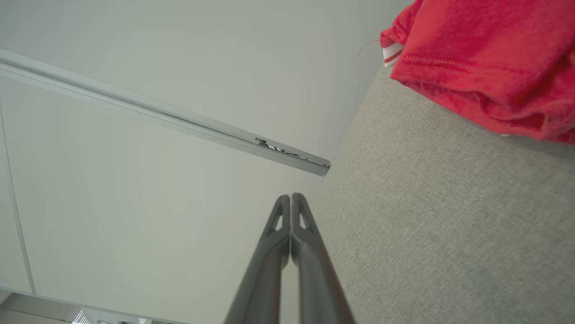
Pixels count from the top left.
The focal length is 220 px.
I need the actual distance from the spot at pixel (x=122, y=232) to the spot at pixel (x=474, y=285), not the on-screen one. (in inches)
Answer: 41.0 inches
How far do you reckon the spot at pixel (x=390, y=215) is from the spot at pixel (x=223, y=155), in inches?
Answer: 23.7 inches
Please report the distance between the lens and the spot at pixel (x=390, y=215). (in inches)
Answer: 8.5 inches
